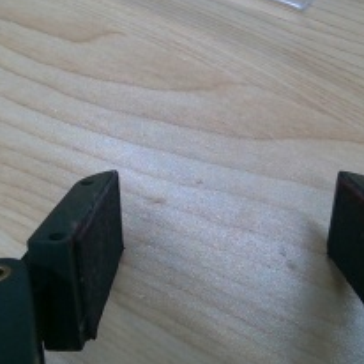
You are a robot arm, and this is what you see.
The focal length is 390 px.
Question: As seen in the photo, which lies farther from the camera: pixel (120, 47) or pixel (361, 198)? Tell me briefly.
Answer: Depth comparison of pixel (120, 47) and pixel (361, 198): the farther is pixel (120, 47).

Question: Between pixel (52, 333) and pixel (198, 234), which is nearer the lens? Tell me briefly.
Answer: Between pixel (198, 234) and pixel (52, 333), the lens is nearest to pixel (52, 333).

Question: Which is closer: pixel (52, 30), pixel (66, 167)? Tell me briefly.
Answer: Of pixel (52, 30) and pixel (66, 167), the lower depth value goes to pixel (66, 167).

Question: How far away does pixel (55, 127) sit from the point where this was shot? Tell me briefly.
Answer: Measured from the camera, pixel (55, 127) is 5.1 in away.

